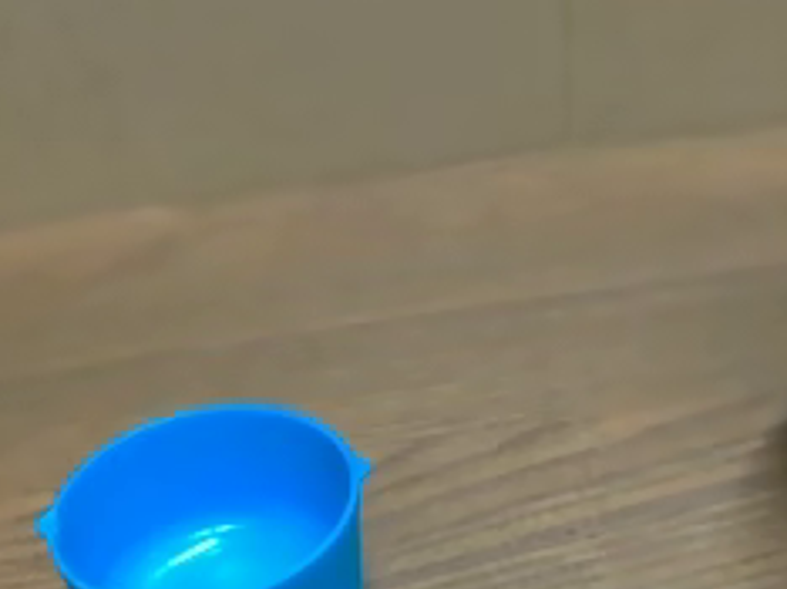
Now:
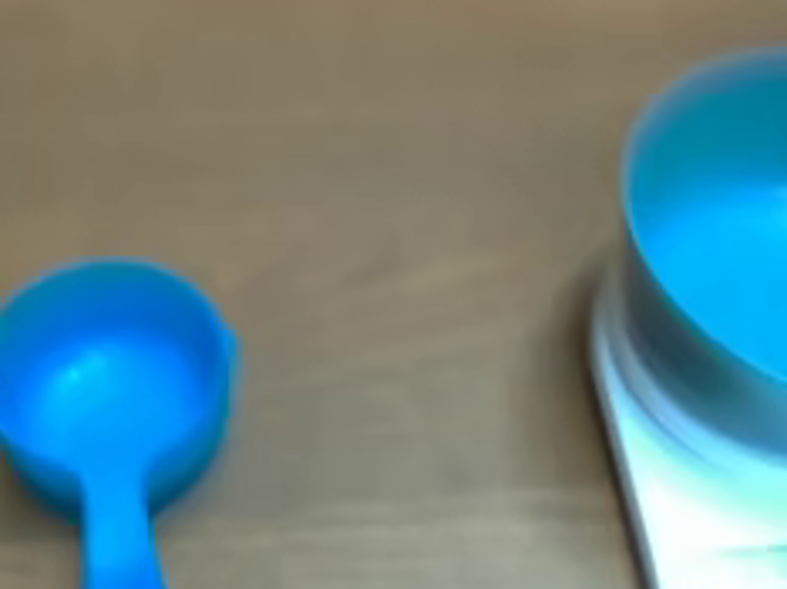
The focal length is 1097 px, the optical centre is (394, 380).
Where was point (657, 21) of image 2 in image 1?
out of view
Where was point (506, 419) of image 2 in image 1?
[734, 568]
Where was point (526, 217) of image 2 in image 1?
[714, 363]
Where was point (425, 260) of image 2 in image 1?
[599, 416]
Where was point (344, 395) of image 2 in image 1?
[517, 559]
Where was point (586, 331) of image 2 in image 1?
out of view
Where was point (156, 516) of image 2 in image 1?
out of view
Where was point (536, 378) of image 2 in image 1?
[765, 520]
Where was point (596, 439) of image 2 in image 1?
out of view
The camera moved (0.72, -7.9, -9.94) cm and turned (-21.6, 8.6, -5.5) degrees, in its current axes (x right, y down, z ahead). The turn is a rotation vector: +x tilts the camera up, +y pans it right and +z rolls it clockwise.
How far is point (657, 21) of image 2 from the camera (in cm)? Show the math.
Same point in image 1: out of view, so can't triangulate
Depth by eye: about 59.0 cm
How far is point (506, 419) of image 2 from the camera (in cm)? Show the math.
Same point in image 1: (734, 568)
Lens distortion: small
Corrected for the turn = (734, 568) rotated by (21.6, -8.6, 5.5) degrees = (560, 173)
Shift in y = 173 - 419 = -246 px
Pixels from centre = 173 - 380 = -207 px
Depth = (focal length * move down - pixels from centre * move ahead) / shift = (1097 * (-7.9) - (-207) * (-9.94)) / (-246) = (-8666.3 - 2057.58) / (-246) = -10723.88 / (-246) = 43.6 cm
